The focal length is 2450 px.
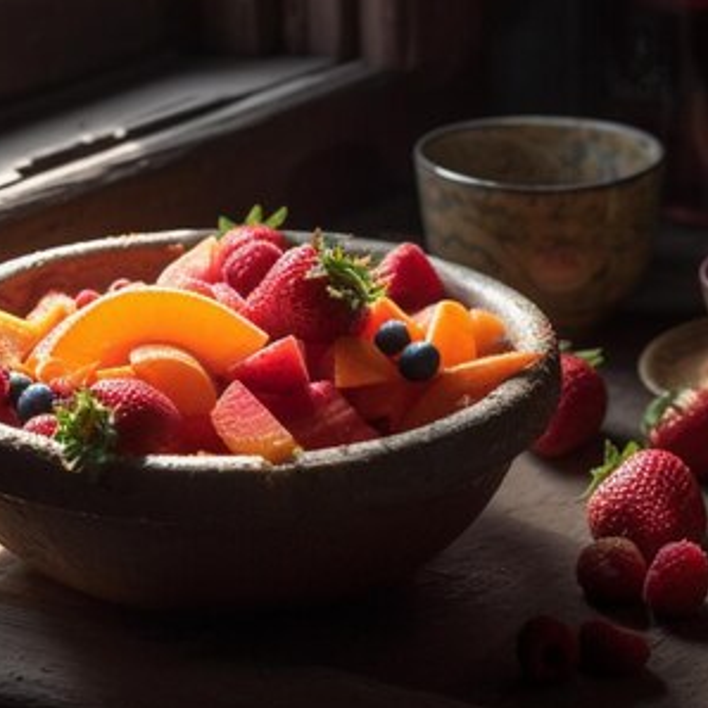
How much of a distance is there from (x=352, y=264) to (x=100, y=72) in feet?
1.94

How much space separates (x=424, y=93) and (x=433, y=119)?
0.03 meters

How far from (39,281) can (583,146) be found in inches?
19.2

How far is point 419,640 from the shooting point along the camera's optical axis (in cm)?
116

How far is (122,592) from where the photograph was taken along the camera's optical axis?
113 cm

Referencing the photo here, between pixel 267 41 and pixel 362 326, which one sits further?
pixel 267 41

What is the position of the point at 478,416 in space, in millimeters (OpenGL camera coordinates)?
(57, -29, -1127)

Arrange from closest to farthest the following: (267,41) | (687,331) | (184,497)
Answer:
(184,497)
(687,331)
(267,41)

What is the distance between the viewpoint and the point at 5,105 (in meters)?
1.65

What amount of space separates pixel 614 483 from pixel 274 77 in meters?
0.60

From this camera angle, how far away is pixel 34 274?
1.29m

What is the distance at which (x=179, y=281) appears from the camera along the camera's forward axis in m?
1.27

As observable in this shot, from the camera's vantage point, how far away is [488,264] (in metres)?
1.54

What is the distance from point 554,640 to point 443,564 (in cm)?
12

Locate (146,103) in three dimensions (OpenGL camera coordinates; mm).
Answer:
(-143, 173, -1682)

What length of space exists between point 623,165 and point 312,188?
236mm

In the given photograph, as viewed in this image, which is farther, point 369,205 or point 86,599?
point 369,205

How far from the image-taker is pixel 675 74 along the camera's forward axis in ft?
5.96

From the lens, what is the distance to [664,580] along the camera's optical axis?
3.90ft

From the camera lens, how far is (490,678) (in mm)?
1134

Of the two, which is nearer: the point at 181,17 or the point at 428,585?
the point at 428,585

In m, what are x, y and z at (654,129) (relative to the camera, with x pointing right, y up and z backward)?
(0.22, 0.17, -1.83)

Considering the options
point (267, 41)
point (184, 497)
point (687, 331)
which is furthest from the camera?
point (267, 41)
